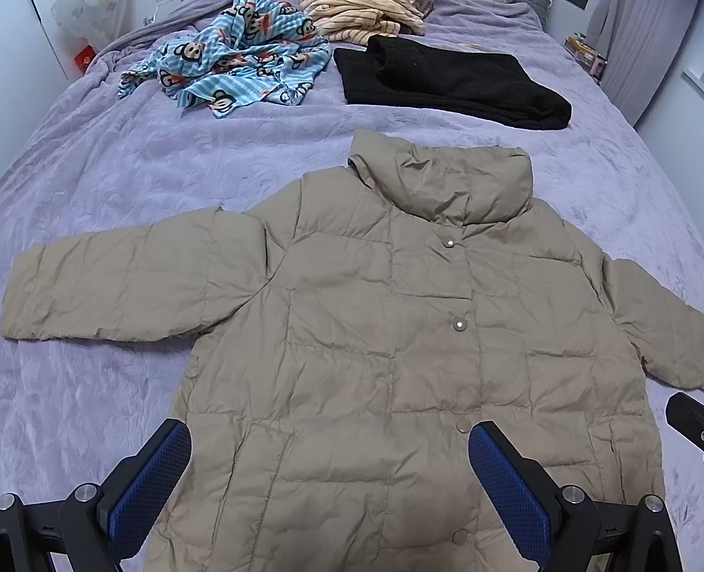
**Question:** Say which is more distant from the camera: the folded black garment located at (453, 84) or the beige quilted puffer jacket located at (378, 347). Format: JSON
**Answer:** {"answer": "folded black garment"}

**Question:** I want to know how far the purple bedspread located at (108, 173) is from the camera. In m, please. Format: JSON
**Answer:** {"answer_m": 0.461}

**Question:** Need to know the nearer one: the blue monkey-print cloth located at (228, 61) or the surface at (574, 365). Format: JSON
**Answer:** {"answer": "surface at (574, 365)"}

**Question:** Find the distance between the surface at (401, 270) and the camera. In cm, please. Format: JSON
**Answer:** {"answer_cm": 36.5}

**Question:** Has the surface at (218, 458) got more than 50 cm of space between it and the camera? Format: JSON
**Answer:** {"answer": false}

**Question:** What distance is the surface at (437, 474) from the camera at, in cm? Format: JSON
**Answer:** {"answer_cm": 24.6}

